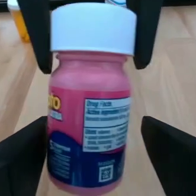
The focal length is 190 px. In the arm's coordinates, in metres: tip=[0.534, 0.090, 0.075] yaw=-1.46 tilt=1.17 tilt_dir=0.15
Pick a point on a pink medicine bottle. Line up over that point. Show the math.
Pink medicine bottle: at (87, 119)
Where the gripper would land: (95, 123)
Error right in the picture ≈ -0.004 m
Error up in the picture ≈ -0.020 m, after correcting for the viewing angle (in raw pixels, the point is above the landing spot)
Picture right, in the arm's axes = (cos(yaw), sin(yaw)) = (cos(-1.46), sin(-1.46)) = (0.111, -0.994)
Picture up, in the arm's axes = (-sin(yaw), cos(yaw)) = (0.994, 0.111)
Move = error right · picture right + error up · picture up = -0.004 · (0.111, -0.994) + (-0.020) · (0.994, 0.111) = (-0.020, 0.002) m
New position = tip + move = (0.534, 0.090) + (-0.020, 0.002) = (0.514, 0.092) m
Length of the move = √((-0.020)² + 0.002²) = 0.02010 m
Already lined up (within 0.02 m)? 0.02010 ≥ 0.02, so no
